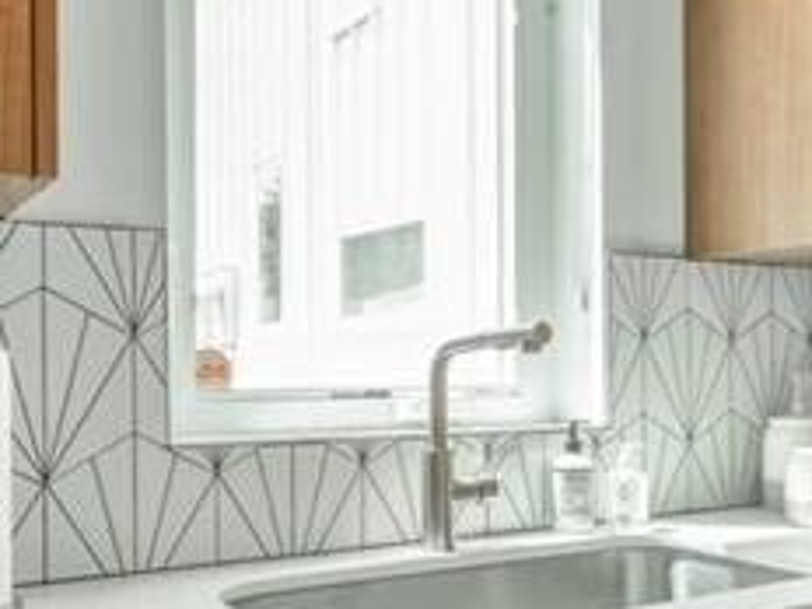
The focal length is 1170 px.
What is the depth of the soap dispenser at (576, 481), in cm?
190.7
